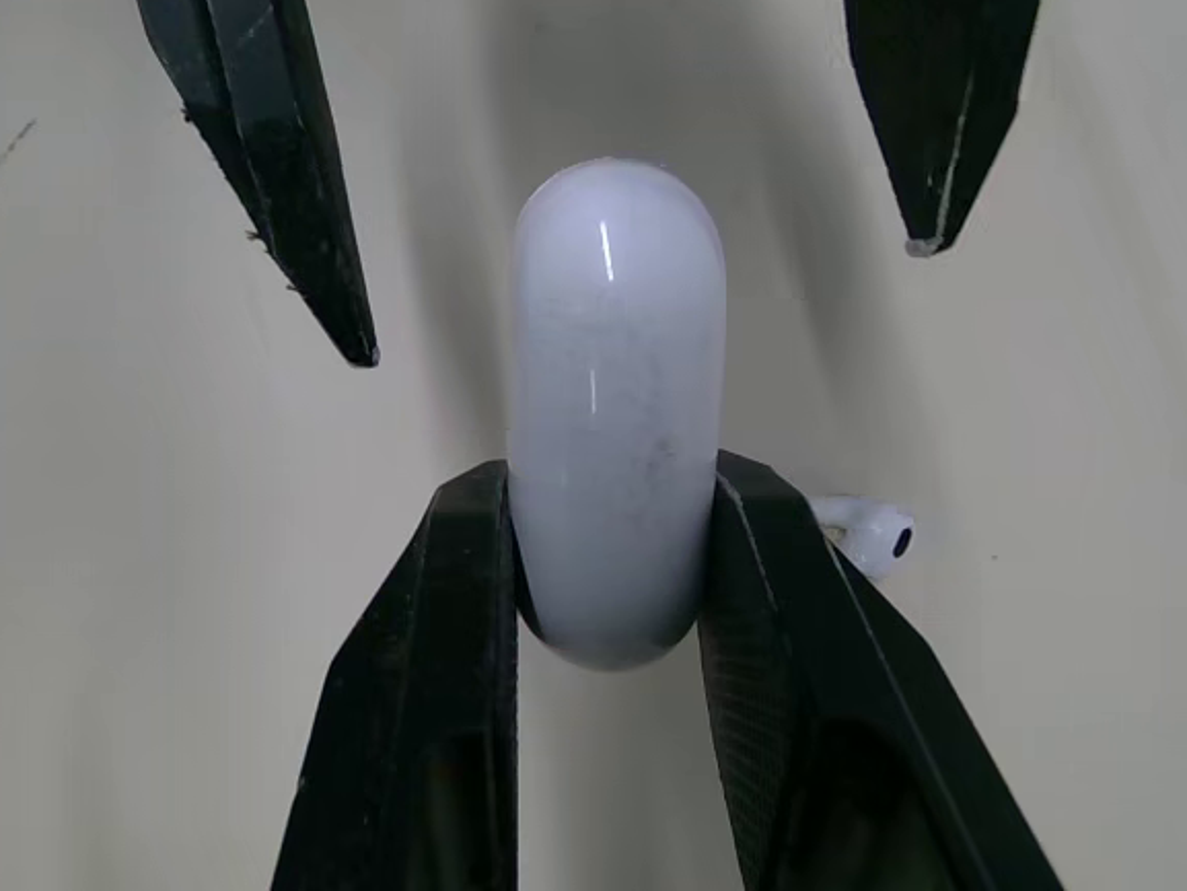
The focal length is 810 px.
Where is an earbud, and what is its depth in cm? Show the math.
Pixel: (873, 529)
Endpoints: (839, 497), (900, 558)
Size in the image = √((900 - 839)² + (558 - 497)²) = 86 px
Physical size ≈ 1.6 cm
Depth = focal length × physical size / size in the image = 810 × 1.6 / 86 = 15.1 cm
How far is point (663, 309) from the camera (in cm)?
7.0
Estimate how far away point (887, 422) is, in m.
0.170
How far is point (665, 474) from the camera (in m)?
0.072
